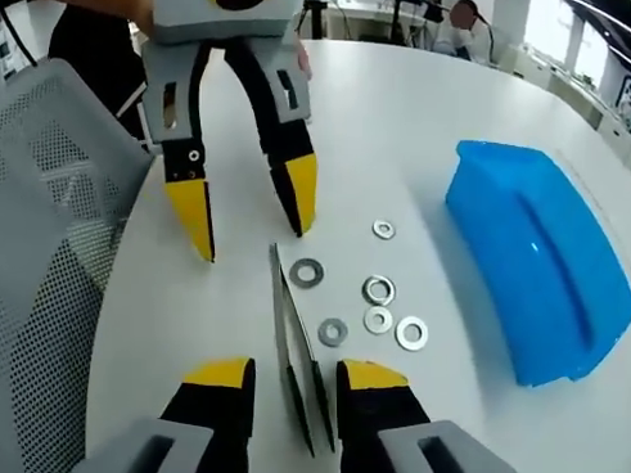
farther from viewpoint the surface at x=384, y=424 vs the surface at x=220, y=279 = the surface at x=220, y=279
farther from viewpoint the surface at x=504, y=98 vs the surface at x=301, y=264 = the surface at x=504, y=98
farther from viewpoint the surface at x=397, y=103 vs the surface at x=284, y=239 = the surface at x=397, y=103
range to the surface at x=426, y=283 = 16 cm
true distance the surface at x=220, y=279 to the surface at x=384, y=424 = 12 cm
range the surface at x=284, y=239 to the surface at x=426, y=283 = 9 cm
